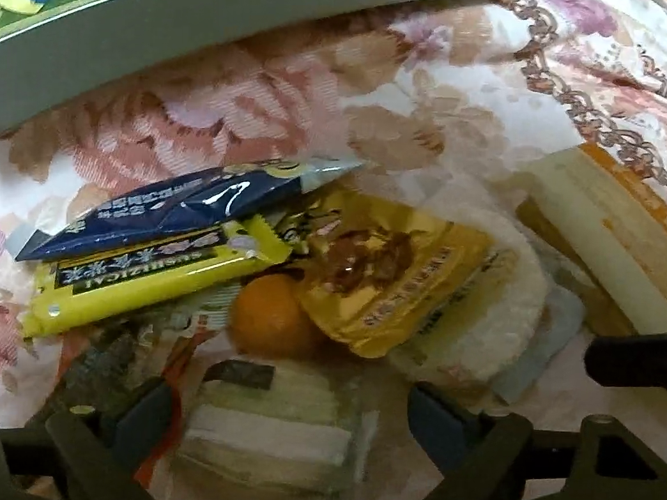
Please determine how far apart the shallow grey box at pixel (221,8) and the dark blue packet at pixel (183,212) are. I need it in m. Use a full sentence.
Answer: The vector from the shallow grey box at pixel (221,8) to the dark blue packet at pixel (183,212) has a length of 0.088 metres.
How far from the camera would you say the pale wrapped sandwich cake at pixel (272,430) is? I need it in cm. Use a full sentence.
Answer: The pale wrapped sandwich cake at pixel (272,430) lies at roughly 14.1 centimetres from the camera.
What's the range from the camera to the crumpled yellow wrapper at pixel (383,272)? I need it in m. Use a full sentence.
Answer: The crumpled yellow wrapper at pixel (383,272) has a depth from the camera of 0.167 metres.
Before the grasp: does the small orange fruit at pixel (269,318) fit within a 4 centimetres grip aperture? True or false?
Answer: true
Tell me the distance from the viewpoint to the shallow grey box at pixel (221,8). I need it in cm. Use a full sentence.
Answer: Looking through the camera, the shallow grey box at pixel (221,8) is about 17.1 centimetres away.
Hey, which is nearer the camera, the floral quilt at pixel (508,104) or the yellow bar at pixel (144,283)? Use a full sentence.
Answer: Out of the floral quilt at pixel (508,104) and the yellow bar at pixel (144,283), closest to the camera is the yellow bar.
